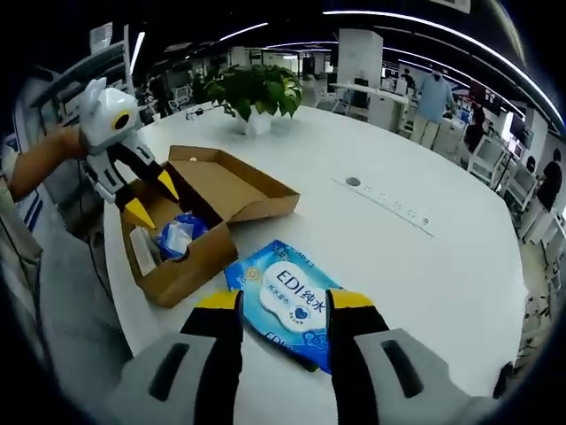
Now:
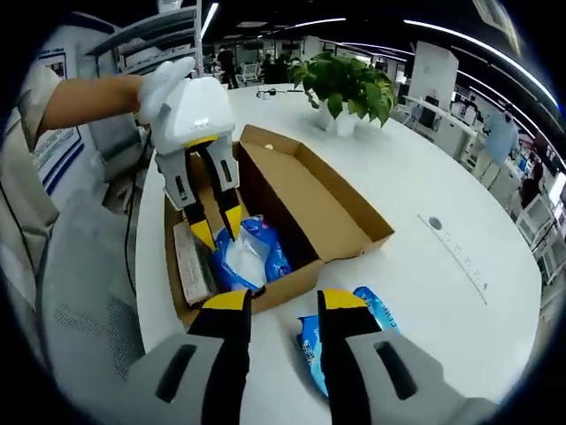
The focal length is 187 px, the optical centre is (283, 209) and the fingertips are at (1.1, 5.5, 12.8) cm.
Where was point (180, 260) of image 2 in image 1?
[137, 253]
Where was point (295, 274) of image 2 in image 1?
[209, 233]
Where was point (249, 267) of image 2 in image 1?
[184, 245]
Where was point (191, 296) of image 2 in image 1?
[145, 271]
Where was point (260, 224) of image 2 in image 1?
[190, 216]
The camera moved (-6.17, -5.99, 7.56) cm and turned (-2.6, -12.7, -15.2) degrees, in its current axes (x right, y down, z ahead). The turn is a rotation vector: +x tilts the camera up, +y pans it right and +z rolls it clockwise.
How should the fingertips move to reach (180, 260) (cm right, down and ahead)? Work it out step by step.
Same point in image 1: (137, 253)
Lens distortion: too large to triangulate
Depth by eye: about 19.6 cm
Right of the camera: about -12.5 cm
Down from the camera: about 6.3 cm
From the fingertips = (right, down, depth) - fingertips = (-12.5, 6.3, 19.6) - (1.1, 5.5, 12.8) = (-13.6, 0.8, 6.8) cm
If I closed now, would that point be between the fingertips? no
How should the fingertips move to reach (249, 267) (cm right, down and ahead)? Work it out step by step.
Same point in image 1: (184, 245)
Lens distortion: noticeable, but triangulation still works here
With the camera's turn undone = (184, 245) rotated by (2.6, 12.7, 15.2) degrees = (228, 214)
Parallax in y = 214 - 267 = -53 px
Pixels from centre = 214 - 209 = 5 px
Depth = (focal length * move down - pixels from centre * move ahead) / parallax = (187 * (-5.99) - 5 * 7.56) / (-53) = (-1120.13 - 37.8) / (-53) = -1157.93 / (-53) = 21.8 cm
Right of the camera: about -4.2 cm
Down from the camera: about 7.2 cm
From the fingertips = (right, down, depth) - fingertips = (-4.2, 7.2, 21.8) - (1.1, 5.5, 12.8) = (-5.3, 1.7, 9.0) cm
If I closed now, would that point be between the fingertips? no
